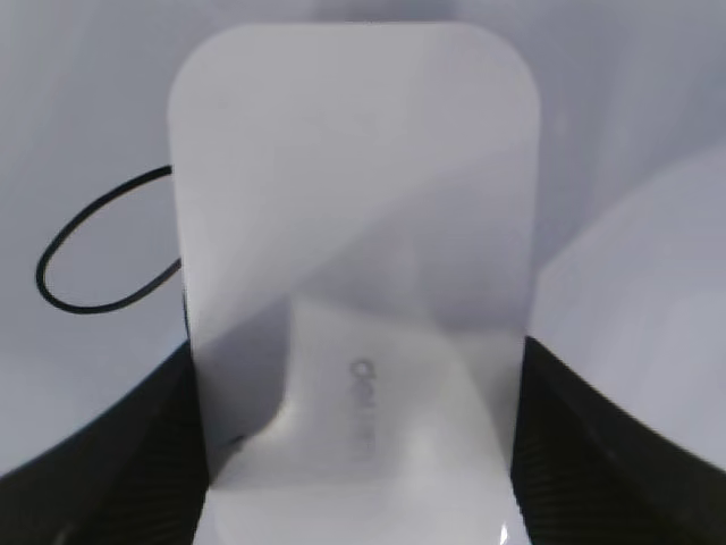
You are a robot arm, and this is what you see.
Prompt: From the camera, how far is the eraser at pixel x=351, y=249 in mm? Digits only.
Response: 94

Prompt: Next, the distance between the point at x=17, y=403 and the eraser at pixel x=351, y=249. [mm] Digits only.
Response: 134

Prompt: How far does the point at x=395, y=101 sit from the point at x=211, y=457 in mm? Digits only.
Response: 74

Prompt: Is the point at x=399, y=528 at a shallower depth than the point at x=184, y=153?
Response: Nope

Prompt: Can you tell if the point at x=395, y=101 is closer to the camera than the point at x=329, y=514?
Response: Yep

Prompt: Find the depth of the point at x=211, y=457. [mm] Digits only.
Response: 107

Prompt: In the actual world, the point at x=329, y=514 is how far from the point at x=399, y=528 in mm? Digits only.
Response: 15

